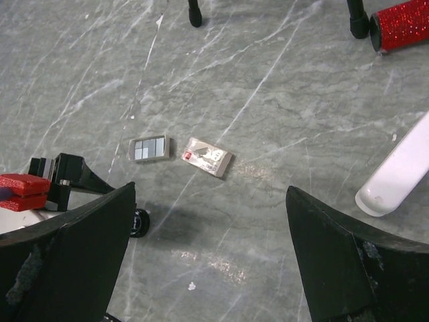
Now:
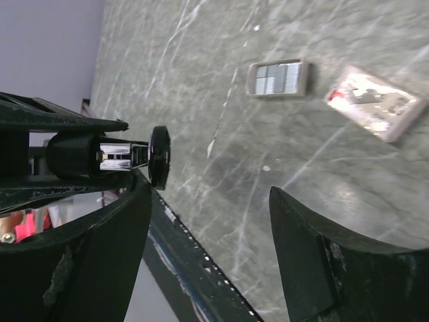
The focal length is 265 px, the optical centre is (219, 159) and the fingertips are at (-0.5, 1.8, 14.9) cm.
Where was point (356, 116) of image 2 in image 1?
[200, 165]
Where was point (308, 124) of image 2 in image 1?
[173, 175]
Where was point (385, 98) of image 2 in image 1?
[212, 153]
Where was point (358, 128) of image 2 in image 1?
[203, 173]
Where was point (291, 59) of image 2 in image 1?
[158, 135]
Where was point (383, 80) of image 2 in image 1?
[210, 144]
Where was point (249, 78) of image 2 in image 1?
[129, 149]
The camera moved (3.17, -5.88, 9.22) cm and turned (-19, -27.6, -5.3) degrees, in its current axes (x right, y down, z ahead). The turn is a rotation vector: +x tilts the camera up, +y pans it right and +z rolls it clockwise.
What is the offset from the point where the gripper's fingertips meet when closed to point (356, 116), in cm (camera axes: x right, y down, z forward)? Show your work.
Same point in image 1: (200, 165)
Lens distortion: small
Corrected for the turn = (200, 165) rotated by (19, 27.6, 5.3) degrees = (342, 74)
Disparity in y = 74 - 116 = -42 px
Pixels from centre = 74 - 159 = -85 px
Depth = (focal length * move down - pixels from centre * move ahead) / disparity = (265 * (-5.88) - (-85) * 9.22) / (-42) = (-1558.2 - (-783.7)) / (-42) = -774.5 / (-42) = 18.4 cm
Right of the camera = (x - centre x) * depth / focal length = (356 - 219) * 18.4 / 265 = 9.5 cm
Down from the camera = (y - centre y) * depth / focal length = (116 - 159) * 18.4 / 265 = -3.0 cm
Offset = (right, down, depth) - fingertips = (9.5, -3.0, 18.4) - (-0.5, 1.8, 14.9) = (10.0, -4.8, 3.5) cm
Between the fingers? no
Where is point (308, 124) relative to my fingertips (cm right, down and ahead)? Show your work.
Same point in image 1: (173, 175)
Lens distortion: small
Corrected for the turn = (173, 175) rotated by (19, 27.6, 5.3) degrees = (309, 84)
Disparity in y = 84 - 124 = -40 px
Pixels from centre = 84 - 159 = -75 px
Depth = (focal length * move down - pixels from centre * move ahead) / disparity = (265 * (-5.88) - (-75) * 9.22) / (-40) = (-1558.2 - (-691.5)) / (-40) = -866.7 / (-40) = 21.7 cm
Right of the camera = (x - centre x) * depth / focal length = (308 - 219) * 21.7 / 265 = 7.3 cm
Down from the camera = (y - centre y) * depth / focal length = (124 - 159) * 21.7 / 265 = -2.9 cm
Offset = (right, down, depth) - fingertips = (7.3, -2.9, 21.7) - (-0.5, 1.8, 14.9) = (7.8, -4.7, 6.8) cm
Between the fingers? no
